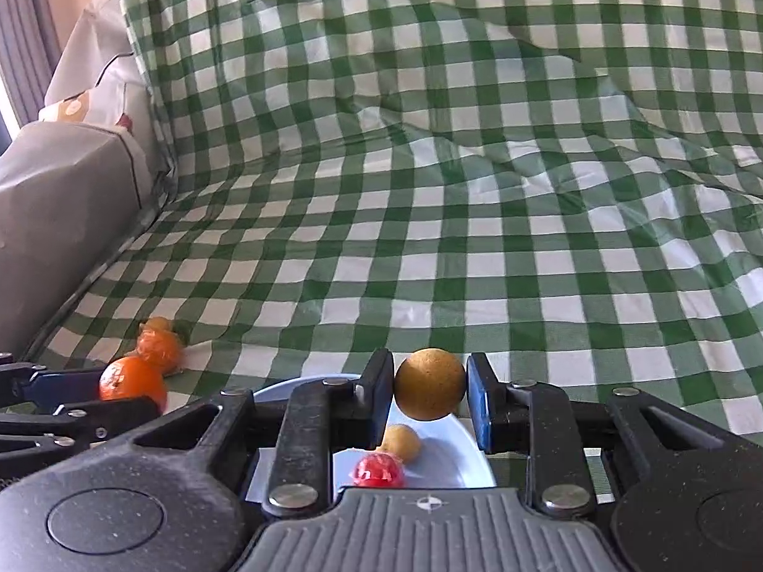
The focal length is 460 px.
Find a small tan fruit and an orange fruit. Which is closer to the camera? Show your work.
Small tan fruit: pixel (430, 381), depth ≈ 12.1 cm
Orange fruit: pixel (131, 375), depth ≈ 18.8 cm
Depths: 12.1 < 18.8
Closer: small tan fruit
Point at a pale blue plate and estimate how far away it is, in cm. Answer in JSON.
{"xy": [451, 459], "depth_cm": 25.0}
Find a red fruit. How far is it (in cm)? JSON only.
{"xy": [379, 471], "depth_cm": 23.3}
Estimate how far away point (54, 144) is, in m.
0.415
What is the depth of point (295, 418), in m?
0.079
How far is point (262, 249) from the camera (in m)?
0.460
